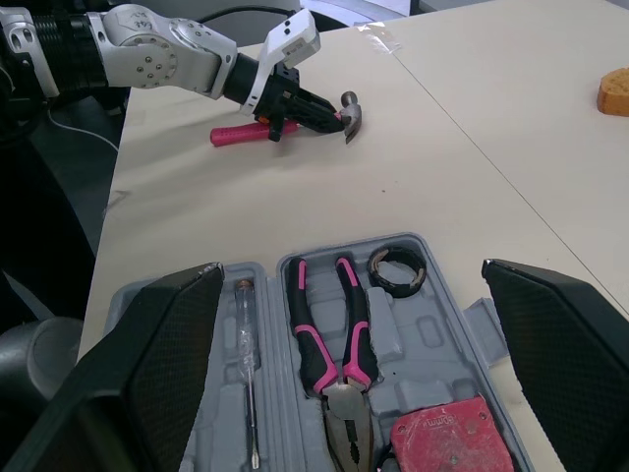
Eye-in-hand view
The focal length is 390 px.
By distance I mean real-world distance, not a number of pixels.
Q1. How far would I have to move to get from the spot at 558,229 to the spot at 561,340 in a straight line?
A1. 30.5 centimeters

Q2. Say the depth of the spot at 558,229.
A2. 32.7 centimeters

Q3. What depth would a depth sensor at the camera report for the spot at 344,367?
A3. 24.1 centimeters

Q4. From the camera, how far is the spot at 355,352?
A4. 24.4 centimeters

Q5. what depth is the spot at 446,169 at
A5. 39.7 centimeters

